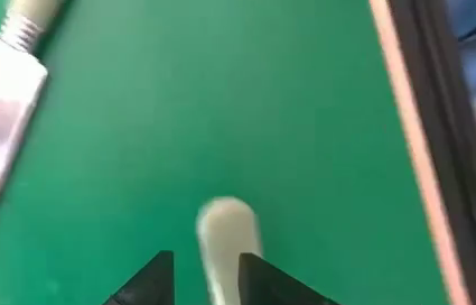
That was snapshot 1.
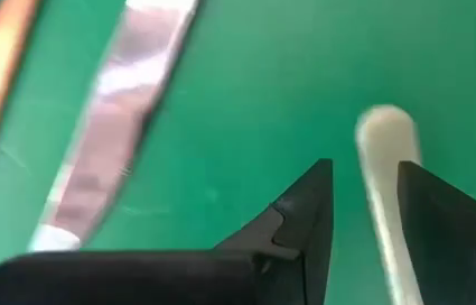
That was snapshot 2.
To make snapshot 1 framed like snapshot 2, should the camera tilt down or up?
down
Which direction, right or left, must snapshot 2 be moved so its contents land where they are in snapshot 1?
left
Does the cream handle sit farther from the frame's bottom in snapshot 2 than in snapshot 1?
yes
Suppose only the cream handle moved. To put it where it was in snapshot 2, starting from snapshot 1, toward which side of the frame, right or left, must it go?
right
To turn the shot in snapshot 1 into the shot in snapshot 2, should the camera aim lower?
yes
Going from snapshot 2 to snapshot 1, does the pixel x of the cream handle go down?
yes
